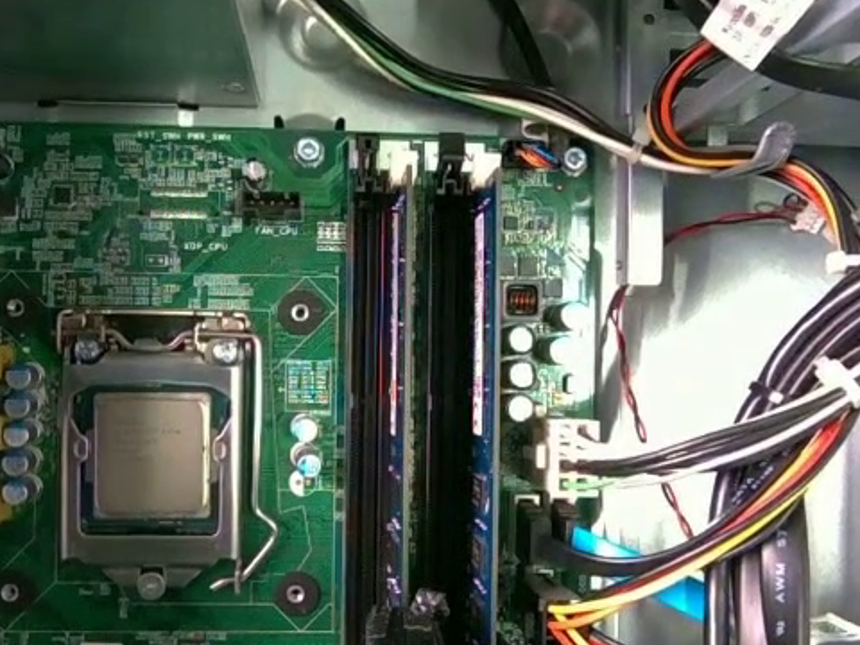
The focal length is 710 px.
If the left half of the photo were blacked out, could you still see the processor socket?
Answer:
no
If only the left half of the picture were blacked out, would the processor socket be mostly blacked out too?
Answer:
yes
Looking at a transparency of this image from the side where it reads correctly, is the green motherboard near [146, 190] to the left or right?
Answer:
left
